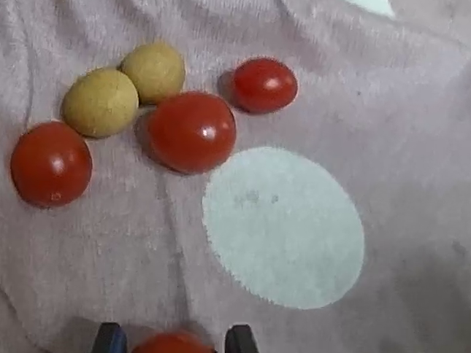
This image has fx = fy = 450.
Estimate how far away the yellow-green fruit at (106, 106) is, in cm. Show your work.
True span ≈ 2.6 cm
Endpoints: (74, 82), (129, 124)
Apparent span = sqrt((129 - 74)^2 + (124 - 82)^2) = 69 px
Distance from the camera = focal length * true span / apparent span = 450 * 2.6 / 69 = 17.0 cm
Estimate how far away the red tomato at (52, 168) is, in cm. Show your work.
True span ≈ 2.7 cm
Endpoints: (33, 127), (68, 203)
Apparent span = sqrt((68 - 33)^2 + (203 - 127)^2) = 84 px
Distance from the camera = focal length * true span / apparent span = 450 * 2.7 / 84 = 14.5 cm
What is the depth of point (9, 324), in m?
0.105
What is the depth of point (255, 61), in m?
0.186
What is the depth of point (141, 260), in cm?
14.8
